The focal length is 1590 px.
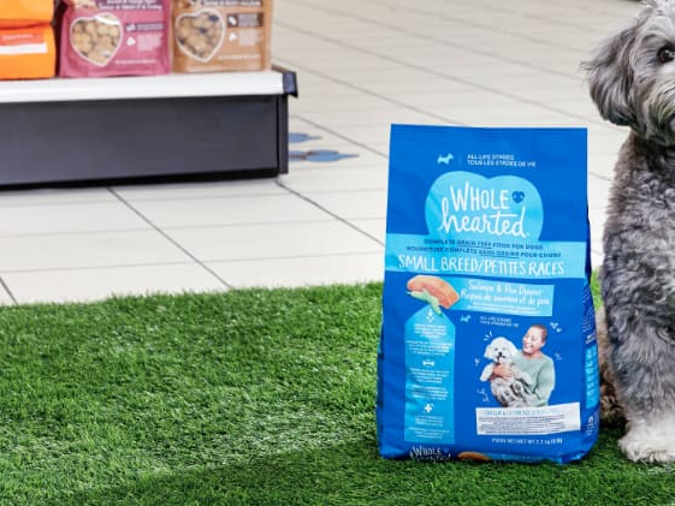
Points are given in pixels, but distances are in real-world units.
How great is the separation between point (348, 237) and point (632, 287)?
1.96 metres

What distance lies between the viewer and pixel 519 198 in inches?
106

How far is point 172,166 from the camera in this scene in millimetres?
5281

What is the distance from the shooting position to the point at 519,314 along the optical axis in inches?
106

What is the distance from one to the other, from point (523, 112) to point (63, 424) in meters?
4.05

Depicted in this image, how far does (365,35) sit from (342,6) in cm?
194

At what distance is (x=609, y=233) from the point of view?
9.01 feet

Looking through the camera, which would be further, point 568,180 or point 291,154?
point 291,154

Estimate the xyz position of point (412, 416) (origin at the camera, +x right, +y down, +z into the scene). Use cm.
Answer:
(13, 28, 274)

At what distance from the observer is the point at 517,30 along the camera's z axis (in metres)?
9.95

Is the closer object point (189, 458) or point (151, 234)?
point (189, 458)

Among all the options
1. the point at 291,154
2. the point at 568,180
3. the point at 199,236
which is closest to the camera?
the point at 568,180

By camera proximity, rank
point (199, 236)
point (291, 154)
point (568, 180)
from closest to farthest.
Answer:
1. point (568, 180)
2. point (199, 236)
3. point (291, 154)

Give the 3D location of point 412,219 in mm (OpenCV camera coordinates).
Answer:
(127, -57, 2713)

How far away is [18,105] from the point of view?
5.08 m

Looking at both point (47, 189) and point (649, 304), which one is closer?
point (649, 304)

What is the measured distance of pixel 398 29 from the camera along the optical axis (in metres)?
10.1

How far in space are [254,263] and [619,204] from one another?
1.71 metres

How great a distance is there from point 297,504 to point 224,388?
2.06 feet

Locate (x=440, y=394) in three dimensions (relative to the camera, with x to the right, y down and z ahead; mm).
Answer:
(178, 244, 2735)

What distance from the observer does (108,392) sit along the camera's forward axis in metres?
3.16

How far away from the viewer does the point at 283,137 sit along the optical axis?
5.34 meters

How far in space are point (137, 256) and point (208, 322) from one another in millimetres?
776
